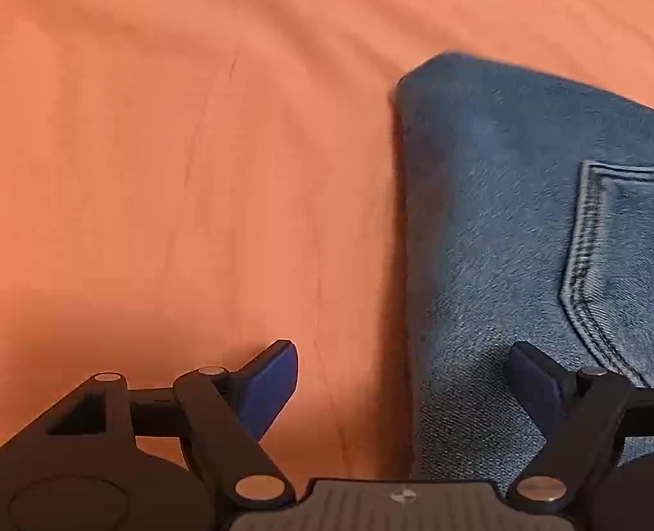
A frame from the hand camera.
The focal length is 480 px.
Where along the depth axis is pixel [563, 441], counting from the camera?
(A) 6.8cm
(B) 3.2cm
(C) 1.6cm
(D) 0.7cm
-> (A) 6.8cm
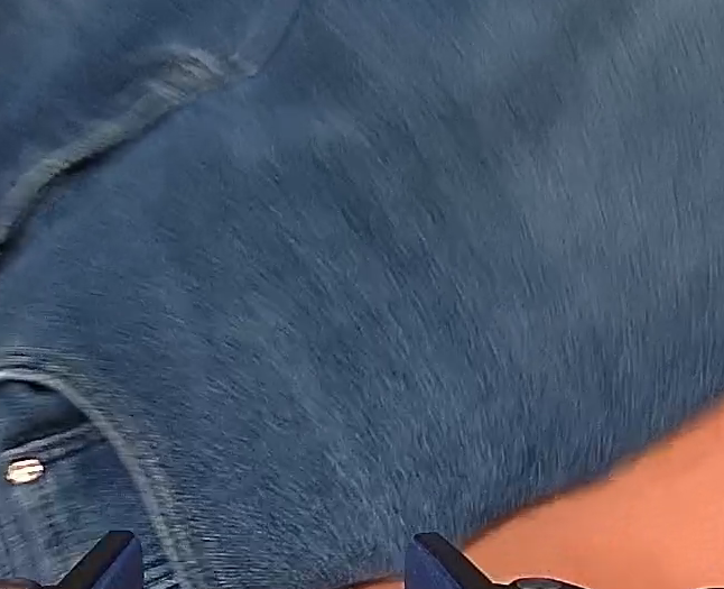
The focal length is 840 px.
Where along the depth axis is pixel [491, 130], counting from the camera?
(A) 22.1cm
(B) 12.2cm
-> (A) 22.1cm
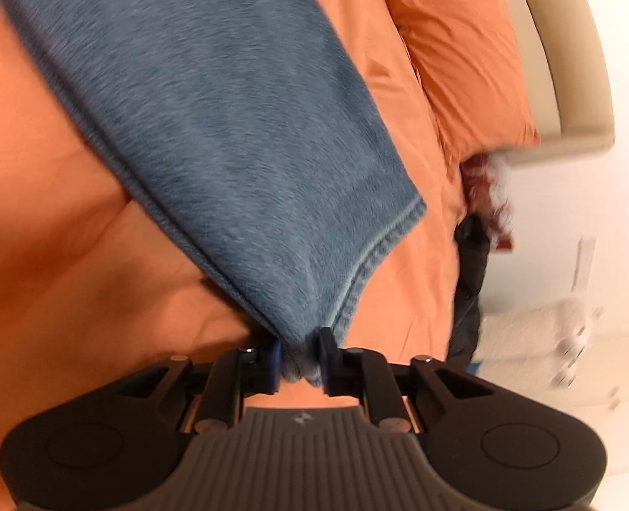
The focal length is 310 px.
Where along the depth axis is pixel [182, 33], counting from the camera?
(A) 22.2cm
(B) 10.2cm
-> (B) 10.2cm
